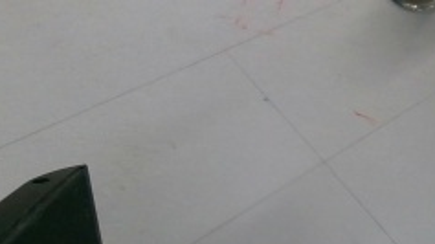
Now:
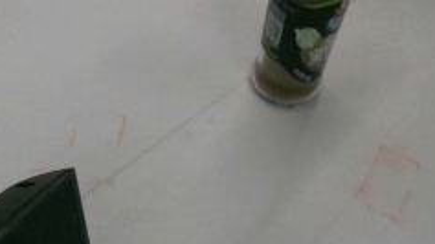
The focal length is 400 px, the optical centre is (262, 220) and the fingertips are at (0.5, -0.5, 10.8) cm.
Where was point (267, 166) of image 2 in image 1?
[387, 46]
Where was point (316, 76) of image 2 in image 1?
out of view
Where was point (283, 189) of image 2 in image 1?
[398, 65]
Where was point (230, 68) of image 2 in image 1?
out of view
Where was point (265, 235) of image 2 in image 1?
[379, 91]
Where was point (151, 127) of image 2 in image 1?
[302, 3]
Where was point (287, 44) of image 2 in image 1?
out of view
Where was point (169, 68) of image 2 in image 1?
out of view
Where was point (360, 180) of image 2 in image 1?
out of view
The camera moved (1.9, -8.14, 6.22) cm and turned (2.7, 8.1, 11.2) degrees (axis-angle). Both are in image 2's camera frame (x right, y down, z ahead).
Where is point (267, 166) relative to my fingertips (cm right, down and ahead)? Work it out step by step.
Match in image 1: (387, 46)
Lens distortion: small
Without the rotation = (387, 46) rotated by (-2.7, -8.1, -11.2) degrees = (293, 58)
Shift in y = 58 - 166 = -108 px
Pixels from centre = 58 - 220 = -162 px
Depth = (focal length × move down - pixels from centre × move ahead) / shift = (400 × (-8.14) - (-162) × 6.22) / (-108) = (-3256 - (-1007.64)) / (-108) = -2248.36 / (-108) = 20.8 cm
Right of the camera = (x - centre x) × depth / focal length = (267 - 262) × 20.8 / 400 = 0.3 cm
Down from the camera = (y - centre y) × depth / focal length = (166 - 220) × 20.8 / 400 = -2.8 cm
From the fingertips = (right, down, depth) - fingertips = (0.3, -2.8, 20.8) - (0.5, -0.5, 10.8) = (-0.2, -2.3, 10.0) cm
If I closed now, would that point be between the fingertips? no
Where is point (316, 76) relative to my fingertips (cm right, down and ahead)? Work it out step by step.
Match in image 1: out of view, so can't triangulate
Depth ≈ 21.4 cm
Right of the camera = (x - centre x) × depth / focal length = (316 - 262) × 21.4 / 400 = 2.9 cm
Down from the camera = (y - centre y) × depth / focal length = (76 - 220) × 21.4 / 400 = -7.7 cm
From the fingertips = (right, down, depth) - fingertips = (2.9, -7.7, 21.4) - (0.5, -0.5, 10.8) = (2.4, -7.2, 10.6) cm
If I closed now, would that point be between the fingertips? no
